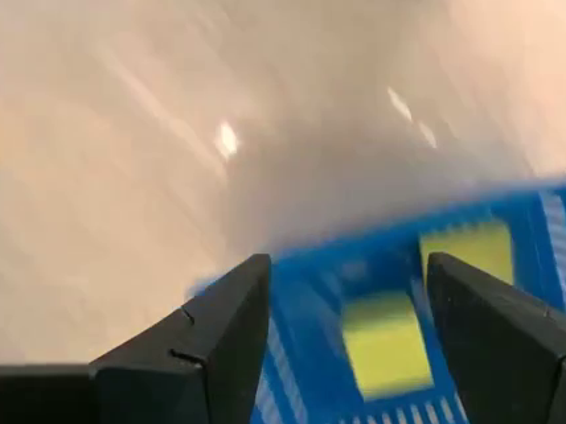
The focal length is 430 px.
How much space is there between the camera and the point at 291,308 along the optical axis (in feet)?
0.678

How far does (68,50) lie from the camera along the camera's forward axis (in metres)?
0.195

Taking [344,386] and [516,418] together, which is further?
[344,386]

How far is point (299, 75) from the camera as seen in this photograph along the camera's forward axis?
0.186 meters

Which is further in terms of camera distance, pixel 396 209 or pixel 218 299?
pixel 396 209

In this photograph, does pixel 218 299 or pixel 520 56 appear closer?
pixel 218 299

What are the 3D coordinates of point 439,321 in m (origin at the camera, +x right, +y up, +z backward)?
(0.037, -0.026, -0.100)

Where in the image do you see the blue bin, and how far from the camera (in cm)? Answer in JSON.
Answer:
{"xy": [537, 256], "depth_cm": 18.8}

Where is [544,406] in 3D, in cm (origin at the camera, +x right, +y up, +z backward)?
(3.9, -2.9, -6.2)

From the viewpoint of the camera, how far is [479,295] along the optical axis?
8.0 cm

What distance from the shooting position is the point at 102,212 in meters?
0.209

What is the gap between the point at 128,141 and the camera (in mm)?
201

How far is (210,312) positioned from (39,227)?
0.571ft

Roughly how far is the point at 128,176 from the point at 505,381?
0.582 feet

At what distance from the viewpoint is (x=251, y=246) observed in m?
0.205

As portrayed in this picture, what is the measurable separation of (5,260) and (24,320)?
1.24 inches

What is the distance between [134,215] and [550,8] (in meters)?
0.205

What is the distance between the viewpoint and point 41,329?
22.6cm
